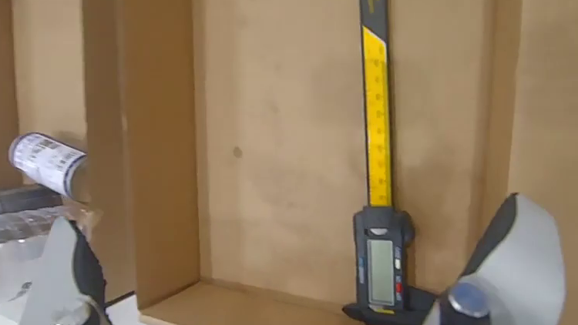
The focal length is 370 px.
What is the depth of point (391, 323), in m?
0.224
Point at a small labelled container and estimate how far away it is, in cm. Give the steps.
Position in the image: (48, 161)
Endpoints: (44, 184), (63, 143)
Span in the image = sqrt((63 - 44)^2 + (184 - 143)^2) = 45 px
Real span: about 4.0 cm
Distance = focal length * real span / span in the image = 370 * 4.0 / 45 = 32.9 cm
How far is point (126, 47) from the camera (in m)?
0.233
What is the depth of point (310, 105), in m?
0.244
